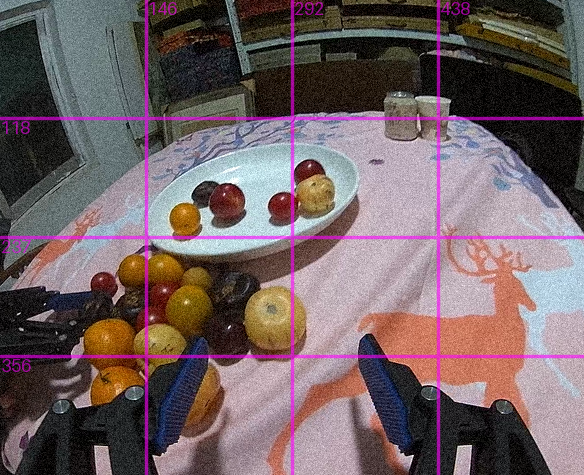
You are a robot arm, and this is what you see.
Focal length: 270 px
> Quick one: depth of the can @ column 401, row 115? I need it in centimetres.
44.6cm
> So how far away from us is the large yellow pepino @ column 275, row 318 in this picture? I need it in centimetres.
16.4cm
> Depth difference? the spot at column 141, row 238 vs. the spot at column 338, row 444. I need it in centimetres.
21.1cm
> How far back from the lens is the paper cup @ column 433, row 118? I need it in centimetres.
43.7cm
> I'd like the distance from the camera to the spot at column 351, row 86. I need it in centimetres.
121.9cm
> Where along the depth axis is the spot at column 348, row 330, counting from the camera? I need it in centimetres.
16.4cm
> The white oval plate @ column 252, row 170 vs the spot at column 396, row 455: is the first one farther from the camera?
yes
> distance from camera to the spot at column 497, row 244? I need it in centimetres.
21.8cm
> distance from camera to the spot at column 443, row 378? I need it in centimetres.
13.5cm
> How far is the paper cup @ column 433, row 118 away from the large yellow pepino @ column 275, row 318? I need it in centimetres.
48.1cm
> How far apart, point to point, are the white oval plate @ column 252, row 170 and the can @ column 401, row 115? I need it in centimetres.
29.4cm
